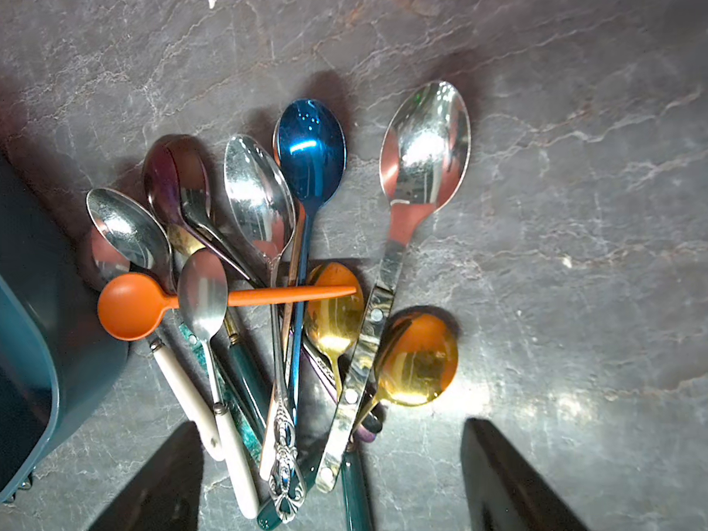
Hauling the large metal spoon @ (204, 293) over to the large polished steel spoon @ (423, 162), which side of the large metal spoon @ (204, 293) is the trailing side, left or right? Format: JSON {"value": "left"}
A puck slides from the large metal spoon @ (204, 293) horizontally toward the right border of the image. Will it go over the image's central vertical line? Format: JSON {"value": "yes"}
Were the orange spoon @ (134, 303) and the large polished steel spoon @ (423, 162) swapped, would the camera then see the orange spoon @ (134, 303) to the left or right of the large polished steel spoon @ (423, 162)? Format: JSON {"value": "right"}
